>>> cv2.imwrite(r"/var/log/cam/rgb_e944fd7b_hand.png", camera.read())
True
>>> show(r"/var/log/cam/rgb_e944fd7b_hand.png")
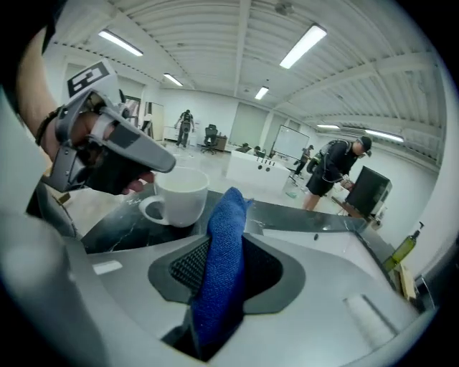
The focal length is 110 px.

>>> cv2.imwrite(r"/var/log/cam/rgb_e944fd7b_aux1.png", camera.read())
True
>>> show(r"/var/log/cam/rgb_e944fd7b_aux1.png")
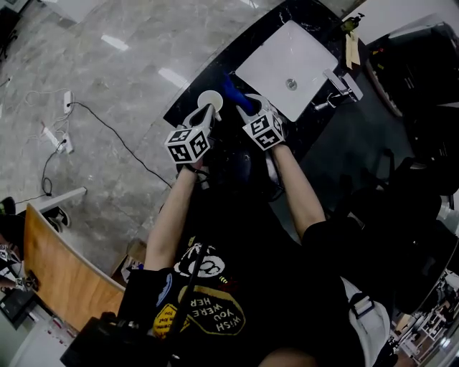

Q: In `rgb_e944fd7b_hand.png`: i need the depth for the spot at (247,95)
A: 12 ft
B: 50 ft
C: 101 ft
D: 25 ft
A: A
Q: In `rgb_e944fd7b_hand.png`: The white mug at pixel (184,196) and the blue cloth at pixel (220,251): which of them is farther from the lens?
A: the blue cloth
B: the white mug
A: B
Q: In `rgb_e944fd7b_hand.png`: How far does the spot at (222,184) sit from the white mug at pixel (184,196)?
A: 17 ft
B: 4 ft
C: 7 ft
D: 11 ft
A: C
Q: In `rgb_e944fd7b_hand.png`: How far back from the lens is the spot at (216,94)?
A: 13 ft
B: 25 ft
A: A
